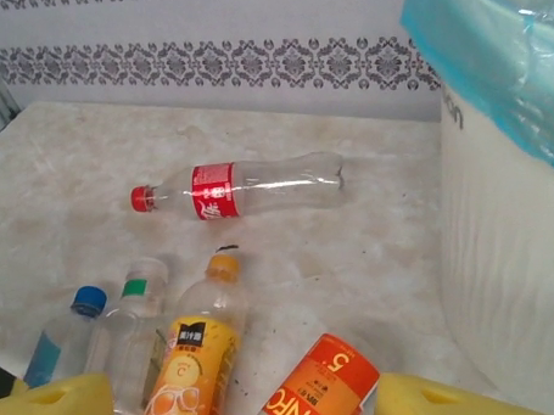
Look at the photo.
With image rows numbered from the top starting at zero, is the row number of the orange-label bottle @ (308, 413) larger than that of the red-label bottle @ (241, 185)?
=> Yes
If the juice bottle @ (183, 399) and the orange-label bottle @ (308, 413) are sorted by x with reverse=False, which ends up last, the juice bottle @ (183, 399) or the orange-label bottle @ (308, 413)?
=> The orange-label bottle
If the camera had to face away from the juice bottle @ (183, 399), which way would it rotate, left or right?
=> Right
If the next step is backing off from the orange-label bottle @ (308, 413), which way, right or left in the camera image, should the gripper head?
=> Left
